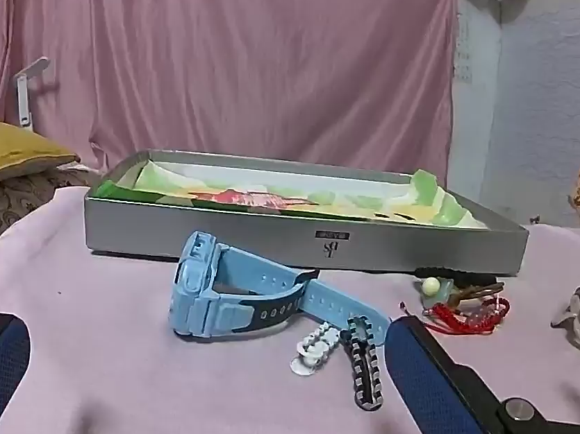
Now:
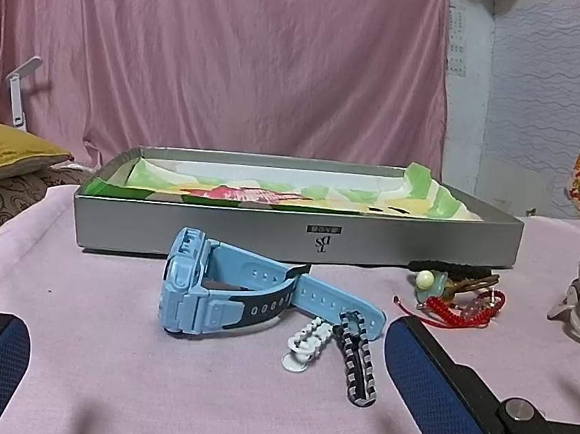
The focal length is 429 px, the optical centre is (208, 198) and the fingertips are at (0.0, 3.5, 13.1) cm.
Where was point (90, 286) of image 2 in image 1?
[100, 288]
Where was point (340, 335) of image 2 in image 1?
[347, 340]
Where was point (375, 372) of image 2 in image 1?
[381, 376]
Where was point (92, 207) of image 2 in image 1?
[102, 209]
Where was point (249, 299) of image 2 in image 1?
[259, 303]
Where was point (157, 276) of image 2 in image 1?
[167, 280]
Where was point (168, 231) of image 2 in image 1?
[178, 234]
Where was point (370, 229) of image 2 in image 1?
[377, 236]
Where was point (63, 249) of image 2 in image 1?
[72, 251]
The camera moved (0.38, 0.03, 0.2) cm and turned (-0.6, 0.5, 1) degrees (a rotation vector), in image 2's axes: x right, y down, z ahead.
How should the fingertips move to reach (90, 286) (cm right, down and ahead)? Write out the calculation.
Match in image 1: (100, 288)
Lens distortion: small
Corrected for the turn = (100, 288) rotated by (0.6, -0.5, -1) degrees = (98, 285)
Shift in x = 98 - 90 = 8 px, too small to triangulate
Estimated depth ~ 23.4 cm
Right of the camera ~ -6.7 cm
Down from the camera ~ 5.0 cm
Offset = (right, down, depth) - fingertips = (-6.7, 5.0, 23.4) - (0.0, 3.5, 13.1) = (-6.7, 1.5, 10.3) cm
Would closing now pinch that exact spot? no
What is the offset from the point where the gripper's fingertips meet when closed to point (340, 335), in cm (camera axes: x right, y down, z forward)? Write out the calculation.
Match in image 1: (347, 340)
Lens distortion: too large to triangulate
Estimated depth ~ 19.5 cm
Right of the camera ~ 6.4 cm
Down from the camera ~ 6.7 cm
Offset = (right, down, depth) - fingertips = (6.4, 6.7, 19.5) - (0.0, 3.5, 13.1) = (6.4, 3.2, 6.4) cm
Would closing now pinch that exact spot? no
